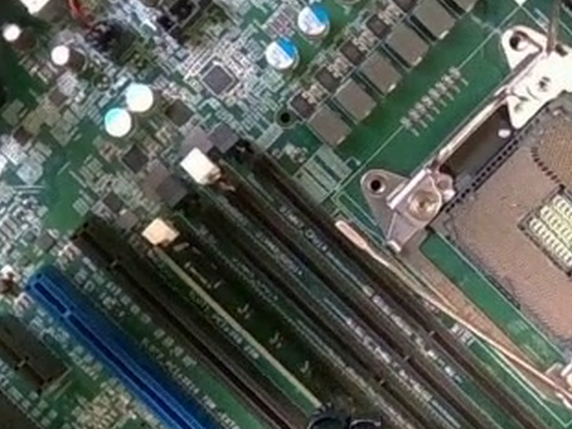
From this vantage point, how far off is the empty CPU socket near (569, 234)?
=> 20.6 cm.
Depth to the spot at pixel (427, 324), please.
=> 20.6 cm.
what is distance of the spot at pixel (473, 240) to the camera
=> 20.6 cm.
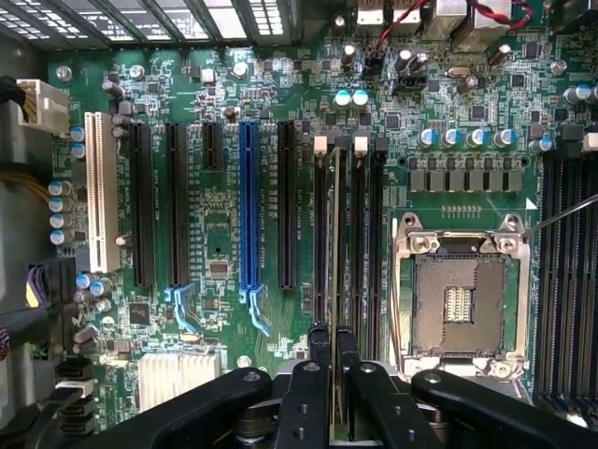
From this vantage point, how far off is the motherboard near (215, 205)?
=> 20.8 cm.
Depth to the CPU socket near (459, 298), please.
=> 20.4 cm.
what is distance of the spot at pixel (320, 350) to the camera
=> 12.7 cm.
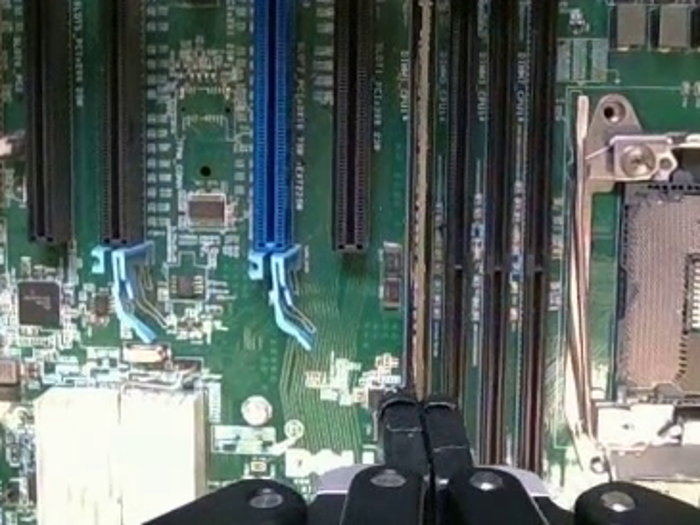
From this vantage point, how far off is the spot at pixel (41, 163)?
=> 19.9 cm.
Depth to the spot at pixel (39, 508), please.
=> 21.1 cm.
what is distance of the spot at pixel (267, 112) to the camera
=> 19.4 cm.
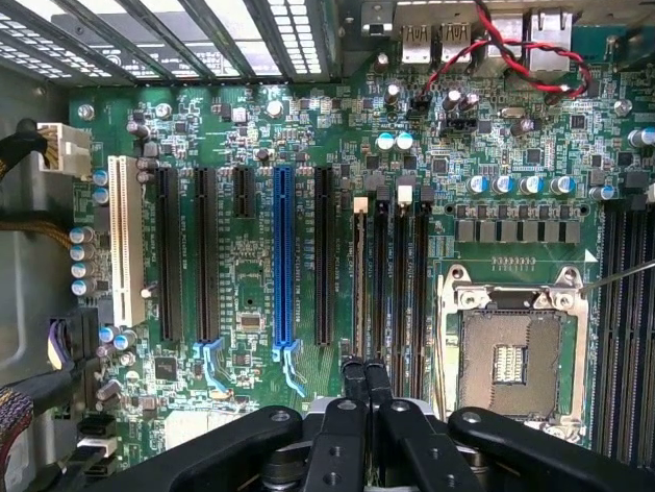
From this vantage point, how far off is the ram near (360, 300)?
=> 21.2 cm.
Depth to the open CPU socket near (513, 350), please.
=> 20.8 cm.
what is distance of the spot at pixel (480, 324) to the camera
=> 20.8 cm.
